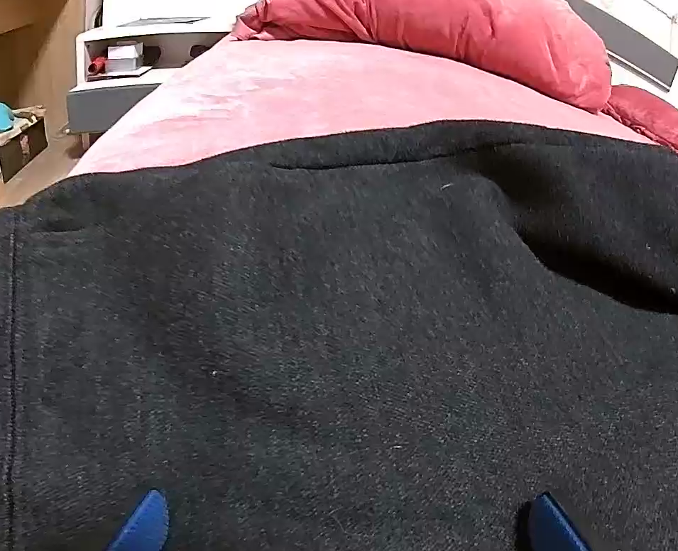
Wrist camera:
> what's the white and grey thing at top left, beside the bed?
It looks like a bedside table with an open shelf.
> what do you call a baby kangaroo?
a joey
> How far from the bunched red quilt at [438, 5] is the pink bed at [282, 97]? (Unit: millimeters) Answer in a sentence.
The pink bed at [282, 97] and the bunched red quilt at [438, 5] are 639 mm apart.
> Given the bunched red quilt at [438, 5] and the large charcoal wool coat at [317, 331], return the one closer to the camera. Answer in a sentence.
In the depth comparison of the bunched red quilt at [438, 5] and the large charcoal wool coat at [317, 331], the closer one is the large charcoal wool coat.
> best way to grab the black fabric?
Pinch a raised fold or edge and lift slowly so it doesn't drag the bedding.
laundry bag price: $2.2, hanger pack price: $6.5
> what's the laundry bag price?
$2.2
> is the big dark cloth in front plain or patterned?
plain, few lint specks
